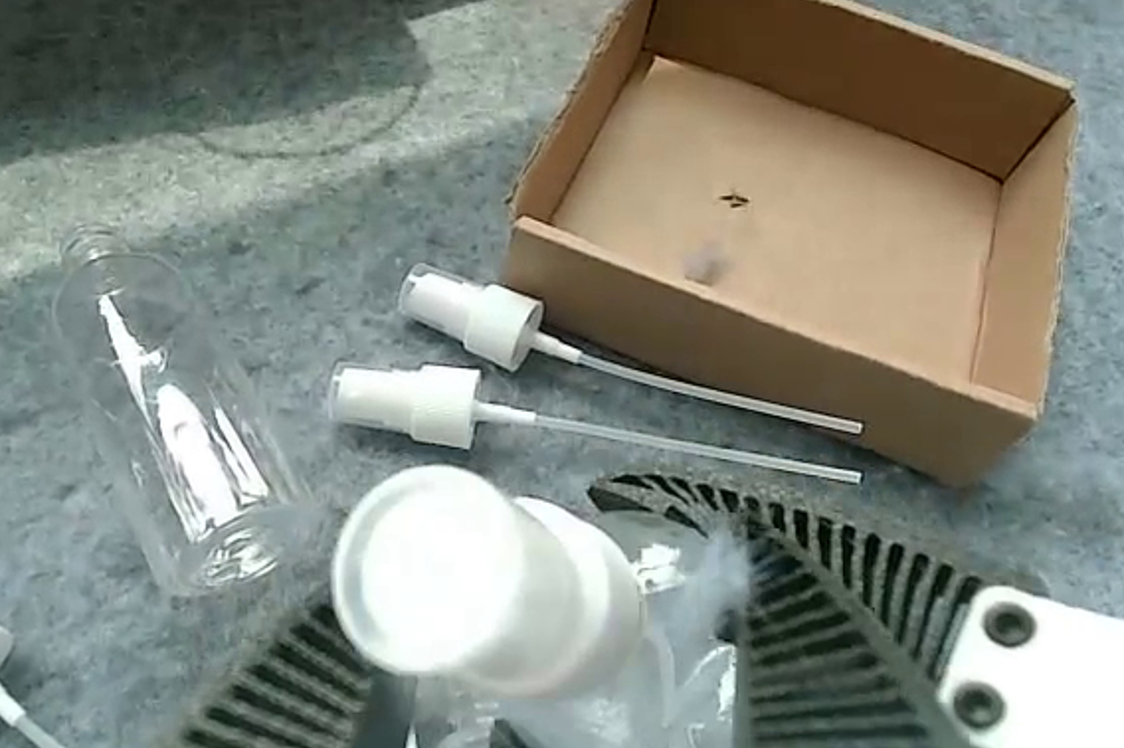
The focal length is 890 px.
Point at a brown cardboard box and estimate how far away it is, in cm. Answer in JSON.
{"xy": [790, 220], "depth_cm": 31.3}
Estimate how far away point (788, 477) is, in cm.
26.4
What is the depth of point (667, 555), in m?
0.133
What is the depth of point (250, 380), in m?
0.264
